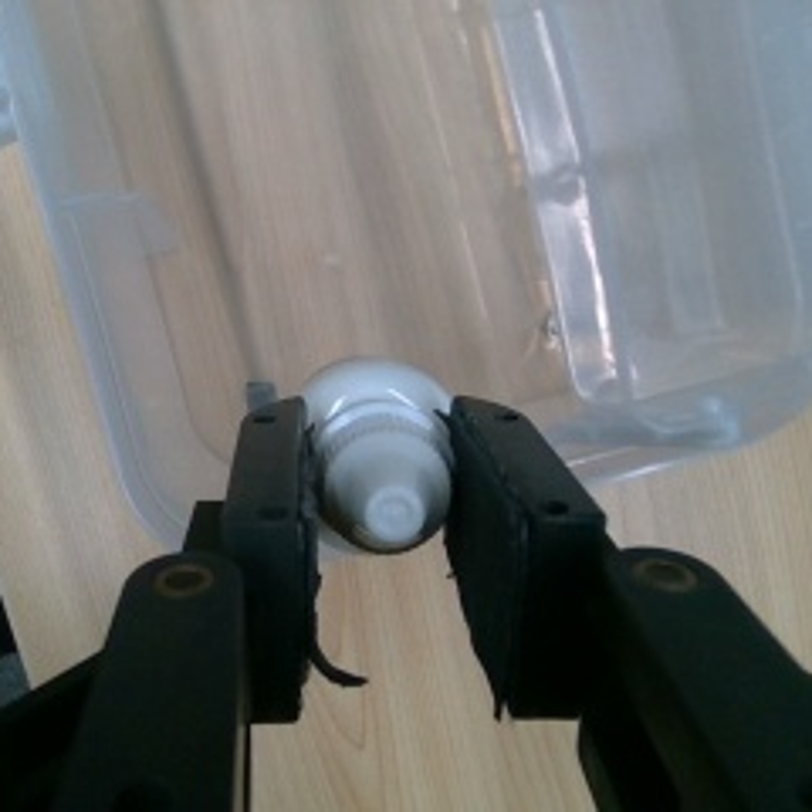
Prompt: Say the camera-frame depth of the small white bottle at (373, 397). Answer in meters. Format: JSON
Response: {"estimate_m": 0.109}

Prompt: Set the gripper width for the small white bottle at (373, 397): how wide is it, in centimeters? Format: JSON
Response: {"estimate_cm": 1.7}

